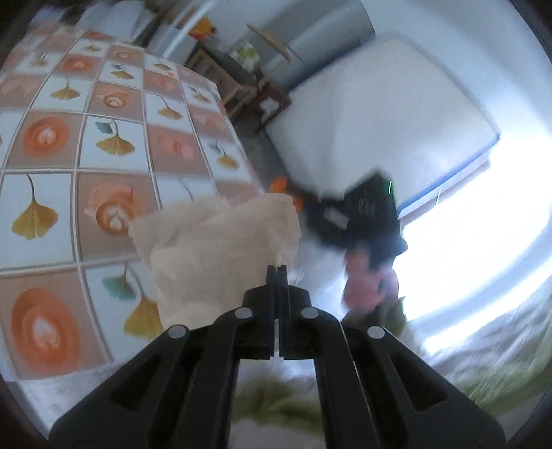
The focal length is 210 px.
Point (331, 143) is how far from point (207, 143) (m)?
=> approximately 1.5 m
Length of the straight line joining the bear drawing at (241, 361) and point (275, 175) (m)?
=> not in this picture
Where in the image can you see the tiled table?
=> (103, 145)
